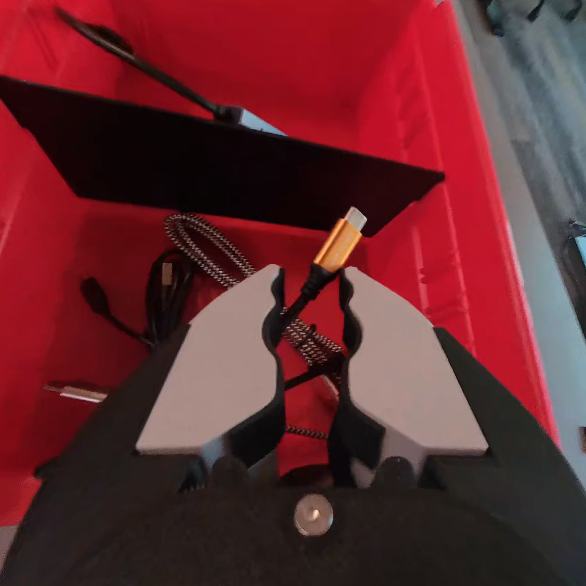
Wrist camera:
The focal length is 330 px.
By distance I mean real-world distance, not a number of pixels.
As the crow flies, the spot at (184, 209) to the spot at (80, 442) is 0.16 m.
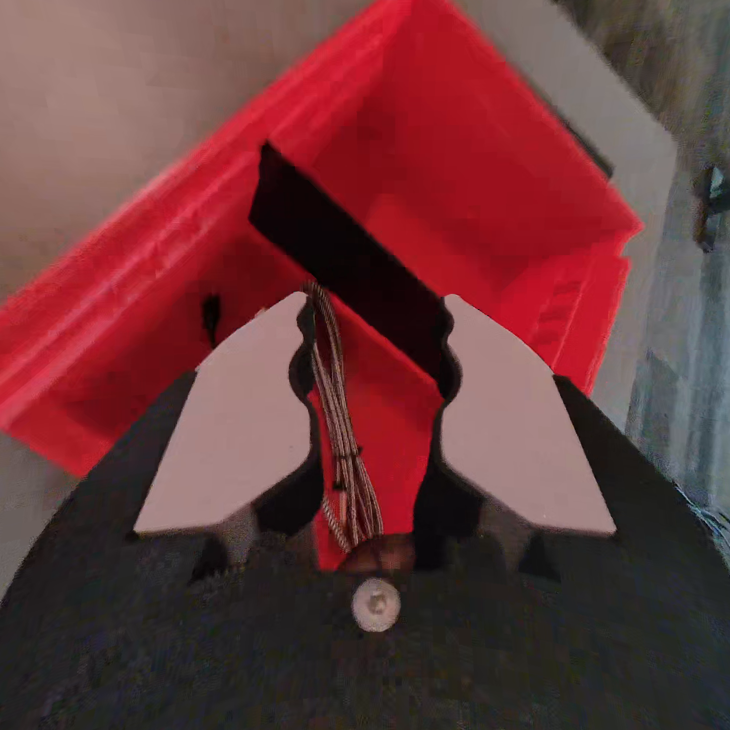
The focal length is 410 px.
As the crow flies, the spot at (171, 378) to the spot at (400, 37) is 0.25 m.
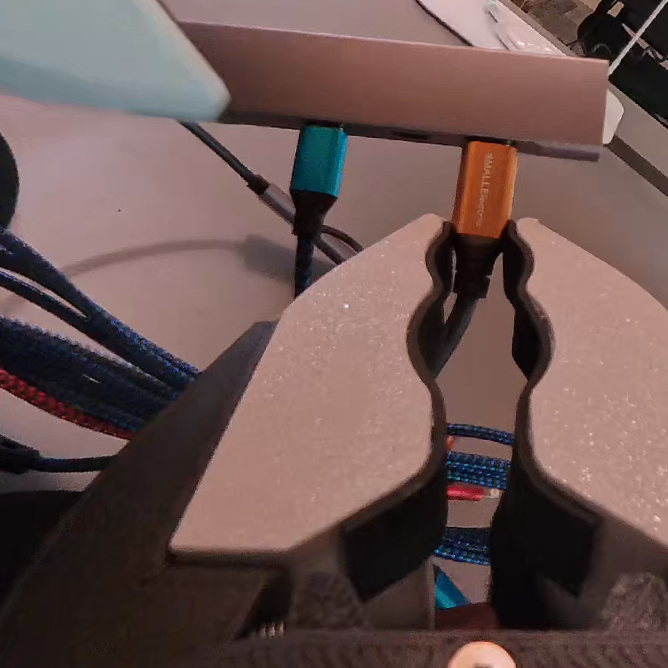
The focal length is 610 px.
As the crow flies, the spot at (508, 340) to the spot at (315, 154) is 0.19 m.
